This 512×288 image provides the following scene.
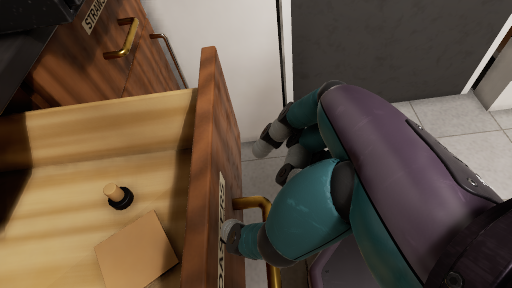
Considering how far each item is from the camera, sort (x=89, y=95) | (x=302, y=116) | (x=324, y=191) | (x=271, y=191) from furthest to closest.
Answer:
(x=271, y=191)
(x=89, y=95)
(x=302, y=116)
(x=324, y=191)

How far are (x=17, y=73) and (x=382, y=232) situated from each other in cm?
43.0

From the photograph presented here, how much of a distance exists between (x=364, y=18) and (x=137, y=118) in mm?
896

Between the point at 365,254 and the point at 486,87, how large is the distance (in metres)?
1.54

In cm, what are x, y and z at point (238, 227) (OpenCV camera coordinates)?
(-1.0, 4.6, 15.4)

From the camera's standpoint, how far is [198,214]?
21.7 centimetres

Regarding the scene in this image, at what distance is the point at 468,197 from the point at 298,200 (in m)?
0.05

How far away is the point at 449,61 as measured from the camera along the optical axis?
45.59 inches

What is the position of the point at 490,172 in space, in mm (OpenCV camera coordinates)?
(906, 110, 1080)

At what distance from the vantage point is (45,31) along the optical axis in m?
0.39

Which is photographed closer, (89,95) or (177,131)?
(177,131)

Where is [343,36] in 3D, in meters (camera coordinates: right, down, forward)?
(0.323, -0.397, 1.033)

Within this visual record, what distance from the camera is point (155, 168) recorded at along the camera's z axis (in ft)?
1.48

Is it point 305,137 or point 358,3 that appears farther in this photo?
point 358,3

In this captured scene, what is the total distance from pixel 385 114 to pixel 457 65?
1377 millimetres

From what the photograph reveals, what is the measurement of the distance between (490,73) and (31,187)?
5.262 ft

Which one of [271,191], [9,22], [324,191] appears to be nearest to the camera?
[324,191]

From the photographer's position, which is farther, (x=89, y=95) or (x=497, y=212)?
(x=89, y=95)

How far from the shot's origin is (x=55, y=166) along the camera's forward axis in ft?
1.57

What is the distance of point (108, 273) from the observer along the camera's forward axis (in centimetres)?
35.7

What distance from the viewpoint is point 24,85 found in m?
0.38

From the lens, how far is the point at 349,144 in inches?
3.94

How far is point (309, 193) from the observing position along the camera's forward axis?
0.10m
